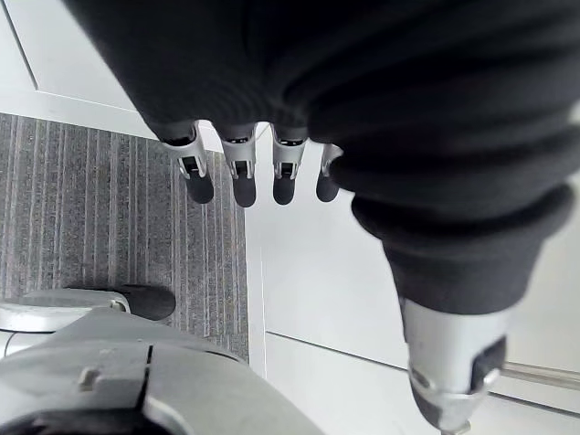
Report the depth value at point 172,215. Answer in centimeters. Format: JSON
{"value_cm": 54.8}
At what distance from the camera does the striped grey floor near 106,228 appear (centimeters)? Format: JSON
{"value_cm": 49.9}
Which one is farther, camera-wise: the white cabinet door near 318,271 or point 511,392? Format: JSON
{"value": "white cabinet door near 318,271"}
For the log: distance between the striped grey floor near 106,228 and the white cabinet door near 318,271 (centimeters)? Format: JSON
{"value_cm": 38.3}
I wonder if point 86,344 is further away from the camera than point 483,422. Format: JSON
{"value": false}
